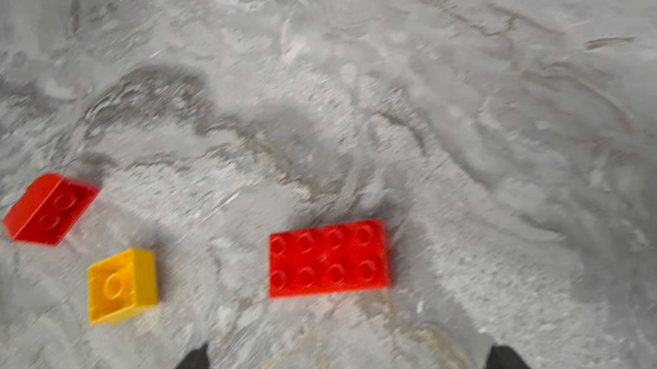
[INFO] the yellow brick grasp width (m): 0.04
